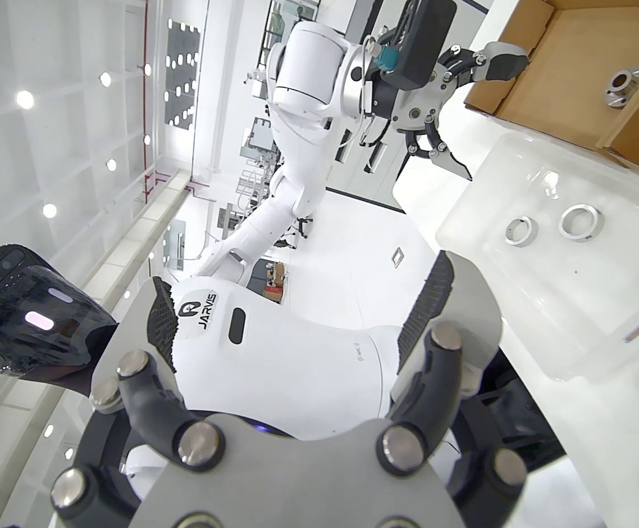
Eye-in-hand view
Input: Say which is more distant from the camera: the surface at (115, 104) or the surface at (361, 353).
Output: I'd go with the surface at (115, 104).
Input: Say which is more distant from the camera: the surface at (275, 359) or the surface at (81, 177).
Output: I'd go with the surface at (81, 177).
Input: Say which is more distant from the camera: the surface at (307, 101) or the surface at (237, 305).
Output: I'd go with the surface at (237, 305).
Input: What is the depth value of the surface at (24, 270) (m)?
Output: It's roughly 0.364 m from the lens.
